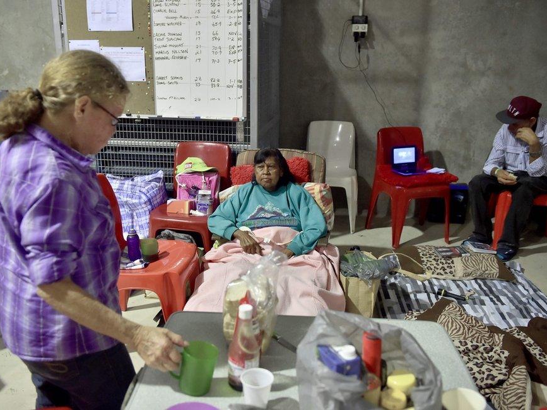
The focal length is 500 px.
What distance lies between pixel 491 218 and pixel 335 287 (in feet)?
8.91

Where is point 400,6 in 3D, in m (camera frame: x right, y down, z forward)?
(1.16, -1.81, 4.54)

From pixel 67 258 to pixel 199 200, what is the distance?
2265 millimetres

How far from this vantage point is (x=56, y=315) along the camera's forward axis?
1216 millimetres

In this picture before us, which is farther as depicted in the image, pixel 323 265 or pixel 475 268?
pixel 475 268

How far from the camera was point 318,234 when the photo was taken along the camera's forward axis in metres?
2.87

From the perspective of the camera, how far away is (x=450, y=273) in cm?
346

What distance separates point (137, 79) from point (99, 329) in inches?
115

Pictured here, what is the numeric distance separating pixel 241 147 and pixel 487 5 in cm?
262

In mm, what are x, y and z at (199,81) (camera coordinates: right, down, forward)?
(-551, -916, 3648)

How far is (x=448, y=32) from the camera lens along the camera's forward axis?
15.0 feet

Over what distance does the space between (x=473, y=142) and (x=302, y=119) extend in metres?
1.67

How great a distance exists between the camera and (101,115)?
1.25m

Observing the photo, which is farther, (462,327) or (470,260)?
(470,260)

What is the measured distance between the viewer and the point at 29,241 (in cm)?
110

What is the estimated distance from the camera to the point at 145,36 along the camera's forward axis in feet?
11.9

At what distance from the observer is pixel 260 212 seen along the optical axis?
3.03m

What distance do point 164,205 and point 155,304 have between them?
2.43ft

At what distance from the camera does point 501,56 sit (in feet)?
15.1

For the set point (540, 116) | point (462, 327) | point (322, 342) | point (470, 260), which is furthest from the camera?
point (540, 116)

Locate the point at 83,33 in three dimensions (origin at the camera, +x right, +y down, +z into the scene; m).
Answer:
(-1.43, -1.29, 3.69)

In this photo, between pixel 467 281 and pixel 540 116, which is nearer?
pixel 467 281

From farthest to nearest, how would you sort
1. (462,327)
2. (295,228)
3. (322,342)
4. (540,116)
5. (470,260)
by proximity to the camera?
(540,116) → (470,260) → (295,228) → (462,327) → (322,342)
